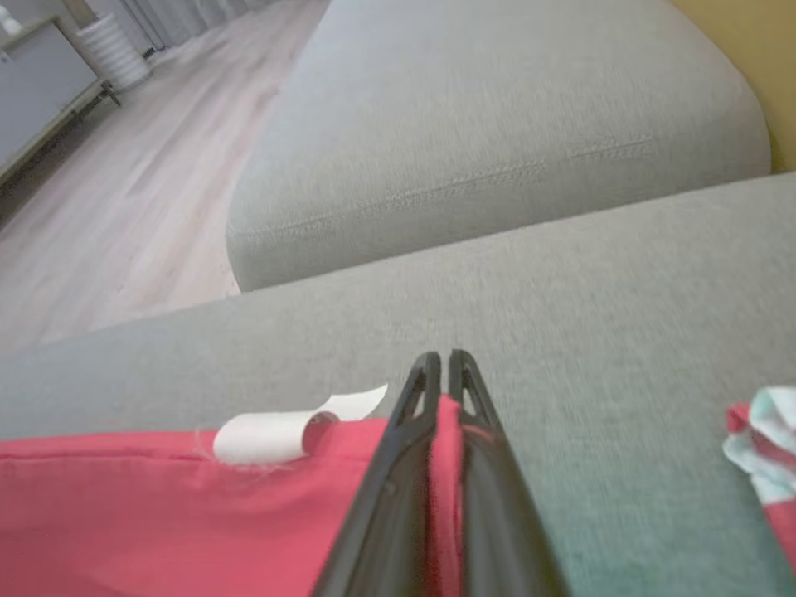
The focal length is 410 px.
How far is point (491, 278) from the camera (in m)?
0.238
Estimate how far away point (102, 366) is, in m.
0.288
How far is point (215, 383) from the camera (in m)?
0.236
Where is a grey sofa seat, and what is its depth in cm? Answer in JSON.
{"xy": [481, 117], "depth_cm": 37.6}
